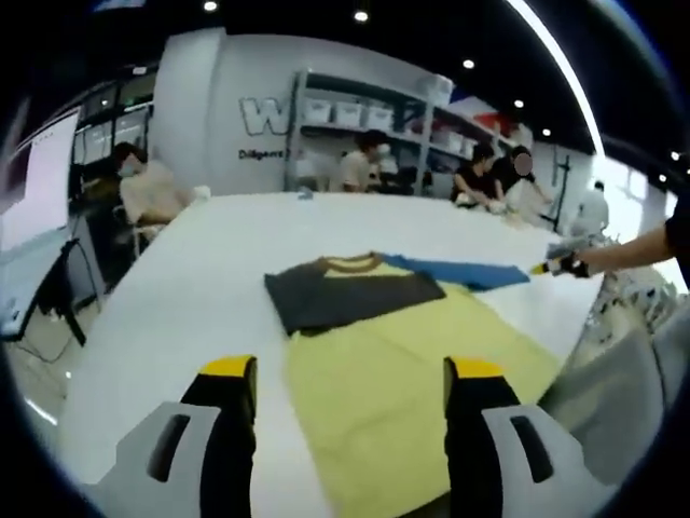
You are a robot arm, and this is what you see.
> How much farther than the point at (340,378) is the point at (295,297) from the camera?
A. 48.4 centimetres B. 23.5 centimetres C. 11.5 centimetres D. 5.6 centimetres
C
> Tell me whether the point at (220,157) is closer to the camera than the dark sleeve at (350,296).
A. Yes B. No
B
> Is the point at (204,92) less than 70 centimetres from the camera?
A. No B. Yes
A
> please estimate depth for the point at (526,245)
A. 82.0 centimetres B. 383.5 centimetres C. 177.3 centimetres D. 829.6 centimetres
A
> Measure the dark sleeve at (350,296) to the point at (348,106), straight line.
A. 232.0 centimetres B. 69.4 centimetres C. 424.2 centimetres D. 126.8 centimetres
A
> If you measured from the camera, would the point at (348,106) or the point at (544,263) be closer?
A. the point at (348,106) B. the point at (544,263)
B
